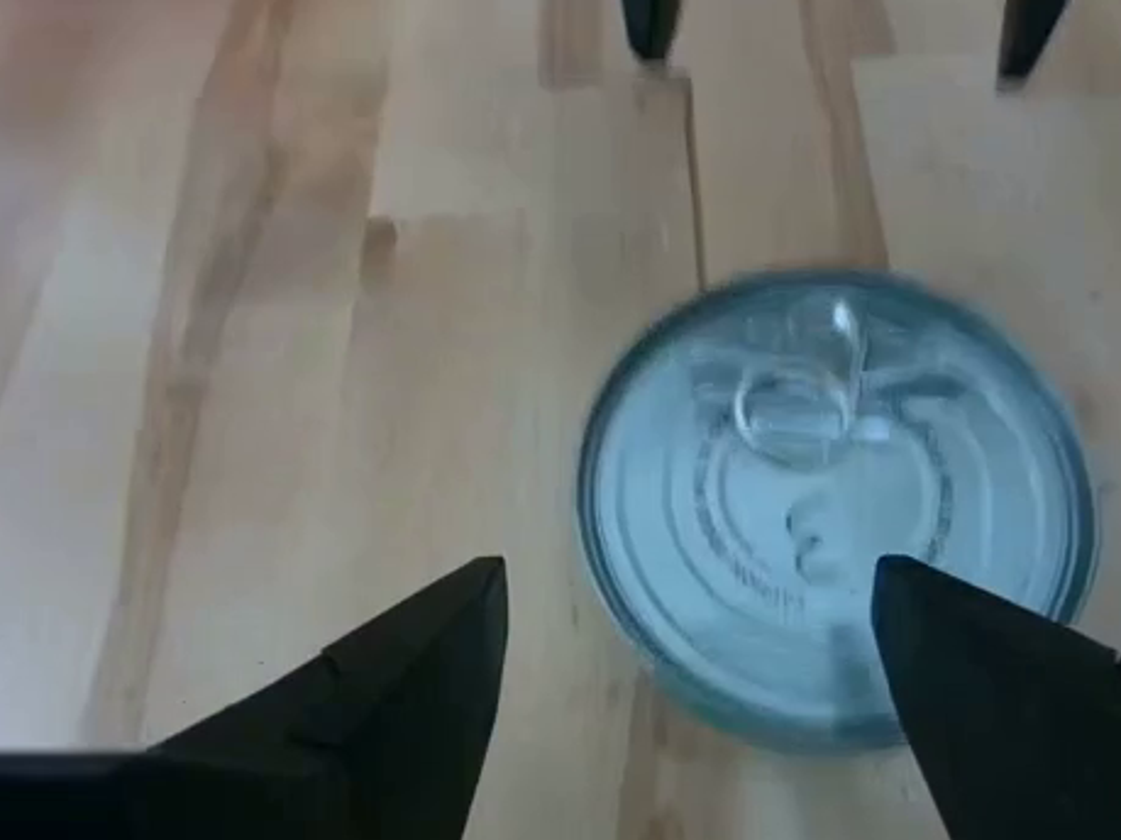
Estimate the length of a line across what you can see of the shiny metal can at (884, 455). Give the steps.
Real span ≈ 8.6 cm
Endpoints: (631, 637), (1024, 356)
Span in pixels = sqrt((1024 - 631)^2 + (637 - 356)^2) = 483 px
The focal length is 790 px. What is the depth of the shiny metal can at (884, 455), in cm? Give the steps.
Distance = focal length * real span / span in pixels = 790 * 8.6 / 483 = 14.1 cm
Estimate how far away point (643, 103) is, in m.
0.219
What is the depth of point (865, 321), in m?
0.150
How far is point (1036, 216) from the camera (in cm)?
19.1
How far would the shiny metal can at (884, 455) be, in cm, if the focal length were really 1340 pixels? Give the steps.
Distance = focal length * real span / span in pixels = 1340 * 8.6 / 483 = 23.9 cm
